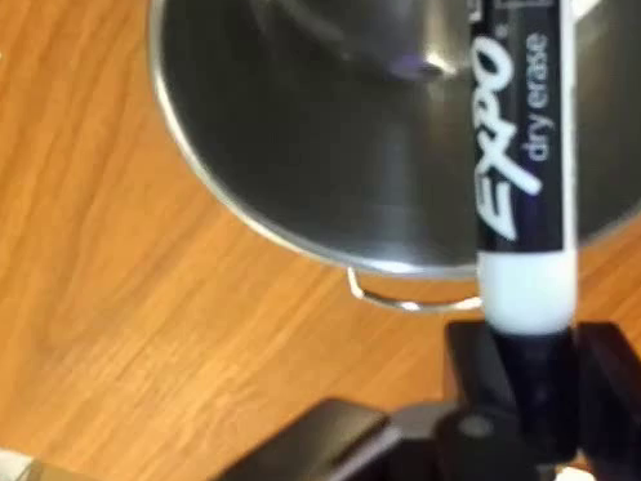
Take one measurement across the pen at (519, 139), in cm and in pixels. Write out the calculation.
Actual size ~ 1.5 cm
Edge pixels: (476, 140), (574, 139)
Size in pixels = sqrt((574 - 476)**2 + (140 - 139)**2) = 98 px
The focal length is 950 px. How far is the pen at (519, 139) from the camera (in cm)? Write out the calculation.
Depth = focal length * actual size / size in pixels = 950 * 1.5 / 98 = 14.5 cm
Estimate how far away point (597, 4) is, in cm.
21.0
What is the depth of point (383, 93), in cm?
22.6
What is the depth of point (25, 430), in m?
0.37
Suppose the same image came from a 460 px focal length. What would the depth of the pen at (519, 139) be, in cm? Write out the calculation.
Depth = focal length * actual size / size in pixels = 460 * 1.5 / 98 = 7.0 cm
